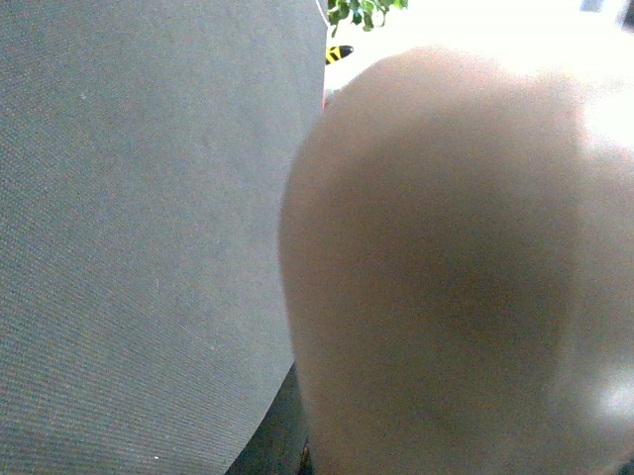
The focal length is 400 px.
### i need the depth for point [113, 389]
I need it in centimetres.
21.9

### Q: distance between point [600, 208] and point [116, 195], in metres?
0.256

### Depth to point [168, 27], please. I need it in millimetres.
334

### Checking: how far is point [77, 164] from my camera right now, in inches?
8.8

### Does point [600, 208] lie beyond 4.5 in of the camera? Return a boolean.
false

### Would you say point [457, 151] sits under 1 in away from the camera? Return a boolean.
false

